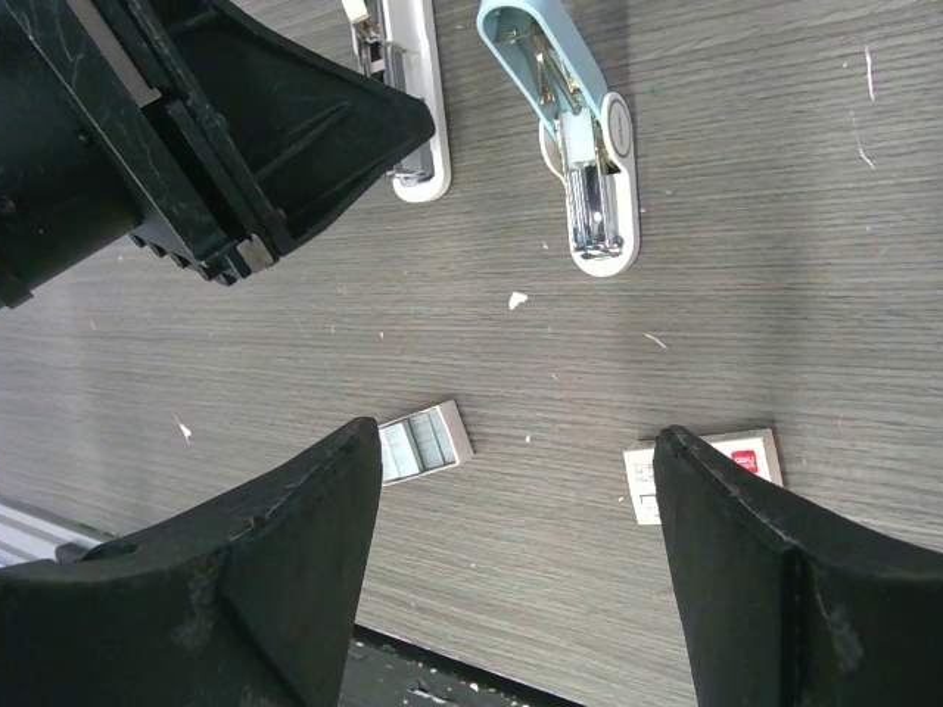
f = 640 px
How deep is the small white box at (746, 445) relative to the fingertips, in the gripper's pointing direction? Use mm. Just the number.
39
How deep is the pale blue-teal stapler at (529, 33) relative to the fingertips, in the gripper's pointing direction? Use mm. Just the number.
119
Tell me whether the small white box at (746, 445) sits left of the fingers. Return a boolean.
false
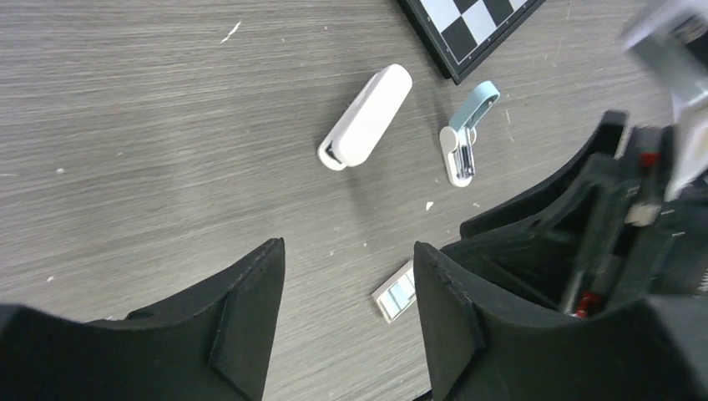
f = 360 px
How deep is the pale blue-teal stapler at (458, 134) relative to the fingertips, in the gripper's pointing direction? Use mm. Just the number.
201
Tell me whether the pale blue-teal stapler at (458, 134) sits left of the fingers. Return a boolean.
false
